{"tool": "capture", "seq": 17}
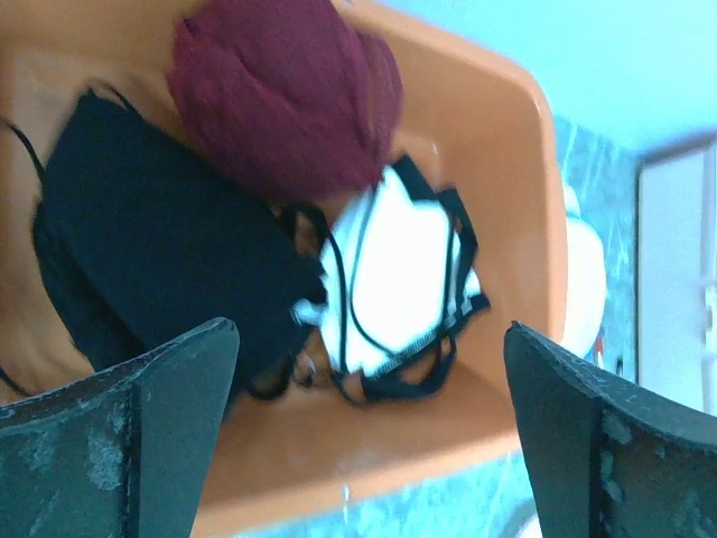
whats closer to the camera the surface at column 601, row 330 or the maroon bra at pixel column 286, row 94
The maroon bra at pixel column 286, row 94
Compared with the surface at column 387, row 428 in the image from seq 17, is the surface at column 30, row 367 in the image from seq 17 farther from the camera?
No
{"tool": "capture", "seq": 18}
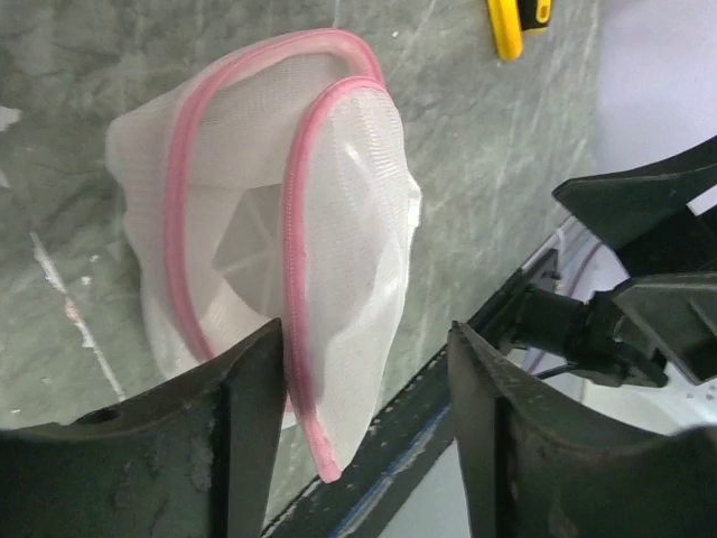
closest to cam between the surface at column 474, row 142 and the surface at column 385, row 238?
The surface at column 385, row 238
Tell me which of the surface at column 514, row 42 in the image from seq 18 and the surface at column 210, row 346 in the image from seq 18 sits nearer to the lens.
The surface at column 210, row 346 in the image from seq 18
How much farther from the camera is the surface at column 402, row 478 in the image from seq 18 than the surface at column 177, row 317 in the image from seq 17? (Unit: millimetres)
185mm
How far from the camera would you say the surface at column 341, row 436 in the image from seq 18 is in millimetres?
146mm
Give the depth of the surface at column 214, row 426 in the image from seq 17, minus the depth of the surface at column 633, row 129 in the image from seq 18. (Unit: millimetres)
-480mm
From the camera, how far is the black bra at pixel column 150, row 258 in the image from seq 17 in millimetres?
226mm
